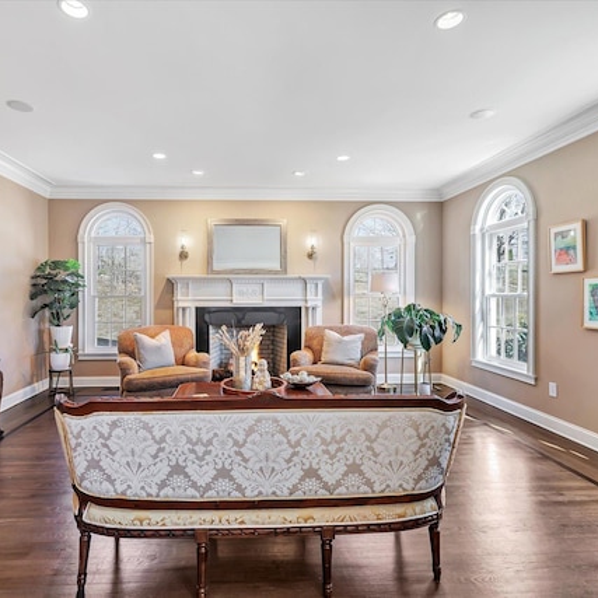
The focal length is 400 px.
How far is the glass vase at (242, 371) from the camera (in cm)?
320.9
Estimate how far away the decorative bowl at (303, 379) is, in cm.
342.8
